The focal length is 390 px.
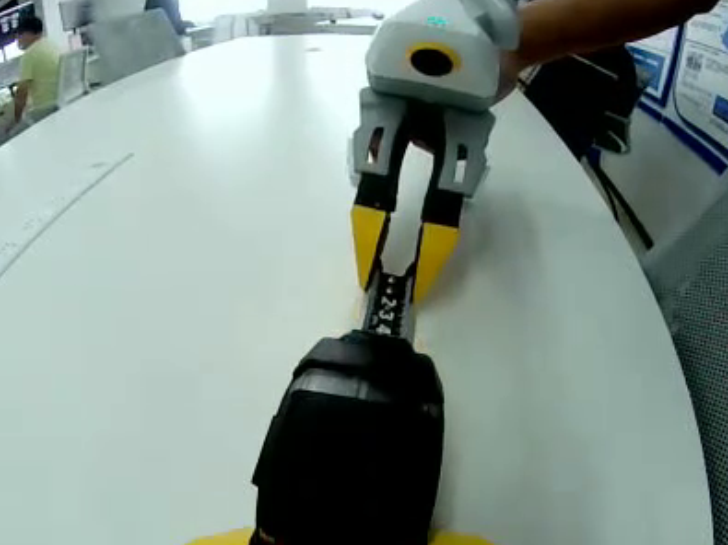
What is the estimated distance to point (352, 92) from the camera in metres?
0.636

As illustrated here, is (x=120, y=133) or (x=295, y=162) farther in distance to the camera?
(x=120, y=133)

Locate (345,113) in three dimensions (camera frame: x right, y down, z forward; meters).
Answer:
(-0.025, -0.232, 0.535)

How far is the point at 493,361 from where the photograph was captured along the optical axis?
0.211m

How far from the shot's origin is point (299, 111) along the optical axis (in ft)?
1.778

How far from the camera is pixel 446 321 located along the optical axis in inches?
9.19

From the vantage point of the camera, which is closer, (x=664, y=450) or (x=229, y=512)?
(x=229, y=512)

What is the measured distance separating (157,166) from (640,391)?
1.670ft

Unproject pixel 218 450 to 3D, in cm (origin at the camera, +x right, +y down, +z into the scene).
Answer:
(-7.0, 8.3, 16.4)

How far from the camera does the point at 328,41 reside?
1275mm

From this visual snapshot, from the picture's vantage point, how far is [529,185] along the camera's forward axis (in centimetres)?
39.3

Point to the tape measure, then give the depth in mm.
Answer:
(351, 472), 82 mm

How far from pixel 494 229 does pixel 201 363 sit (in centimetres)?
24.7

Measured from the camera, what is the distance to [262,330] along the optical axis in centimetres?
22.2

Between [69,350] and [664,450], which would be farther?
[69,350]

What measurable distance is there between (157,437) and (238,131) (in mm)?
420

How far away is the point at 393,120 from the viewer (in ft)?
0.794
